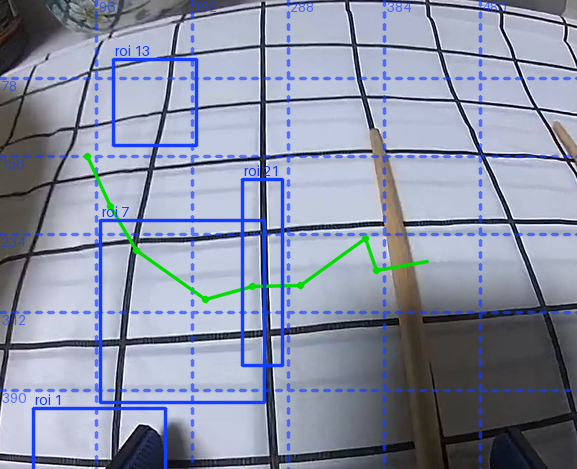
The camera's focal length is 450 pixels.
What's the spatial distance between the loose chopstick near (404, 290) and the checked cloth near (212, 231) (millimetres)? 71
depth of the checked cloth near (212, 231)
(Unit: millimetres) 161
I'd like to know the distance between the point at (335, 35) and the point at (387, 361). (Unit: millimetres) 177
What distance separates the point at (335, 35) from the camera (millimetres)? 225
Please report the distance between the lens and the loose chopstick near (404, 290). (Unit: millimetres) 140
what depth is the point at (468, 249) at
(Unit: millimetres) 151
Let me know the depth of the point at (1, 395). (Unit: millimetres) 123
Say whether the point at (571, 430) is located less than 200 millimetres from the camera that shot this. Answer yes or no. Yes
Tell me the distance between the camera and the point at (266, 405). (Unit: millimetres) 120
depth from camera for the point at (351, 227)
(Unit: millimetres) 159
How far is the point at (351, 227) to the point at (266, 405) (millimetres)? 70
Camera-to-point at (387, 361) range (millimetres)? 126
